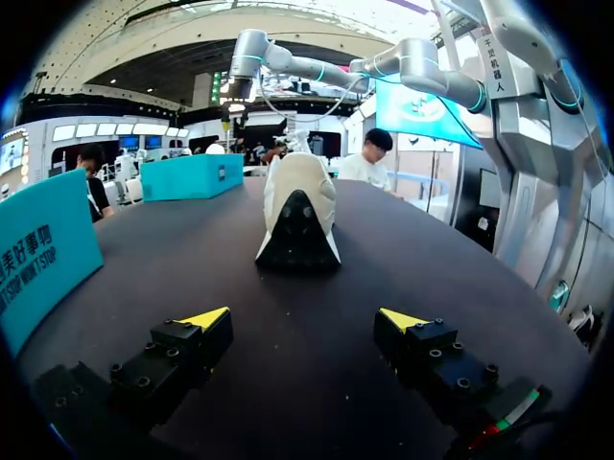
At what distance from the camera does the spot at 346,233 appear?
a: 50.7 centimetres
b: 33.2 centimetres
Answer: b: 33.2 centimetres
At what distance from the camera does the spot at 455,109 appear?
a: 249.9 centimetres
b: 162.6 centimetres
c: 68.8 centimetres
d: 105.8 centimetres
Answer: d: 105.8 centimetres
What distance is the spot at 246,294 from the camera at?
a: 10.0 centimetres
b: 17.6 centimetres
Answer: b: 17.6 centimetres
What's the camera depth reading for the spot at 355,160?
a: 43.4 centimetres
b: 22.8 centimetres
c: 156.7 centimetres
d: 82.4 centimetres
Answer: c: 156.7 centimetres
How far away from the viewer does the spot at 311,281 sit?
a: 20.3 centimetres
b: 11.0 centimetres
Answer: a: 20.3 centimetres
From the spot at 455,109, how far is the spot at 318,245?
a: 261.0 centimetres
b: 381.3 centimetres
c: 178.7 centimetres
Answer: c: 178.7 centimetres
Check: the spot at 201,287 nearer than 10 centimetres to camera?
a: Yes
b: No
Answer: b: No
